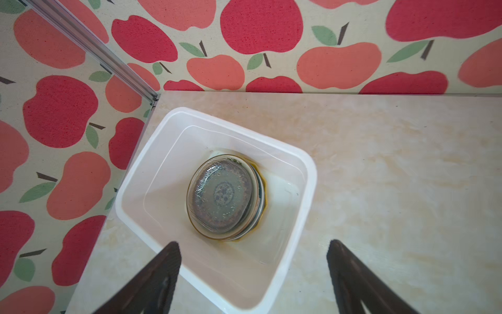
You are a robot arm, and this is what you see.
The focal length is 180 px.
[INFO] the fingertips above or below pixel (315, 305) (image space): Above
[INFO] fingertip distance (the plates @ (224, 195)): 33.8 centimeters
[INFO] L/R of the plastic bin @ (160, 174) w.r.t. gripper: Left
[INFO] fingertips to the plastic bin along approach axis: 27.3 centimeters
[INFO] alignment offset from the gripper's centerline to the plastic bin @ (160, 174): Left 20.8 centimeters, down 13.9 centimeters
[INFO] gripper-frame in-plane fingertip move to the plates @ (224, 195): Left 6.6 centimeters, down 19.5 centimeters
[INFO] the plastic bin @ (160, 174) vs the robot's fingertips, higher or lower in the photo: Higher
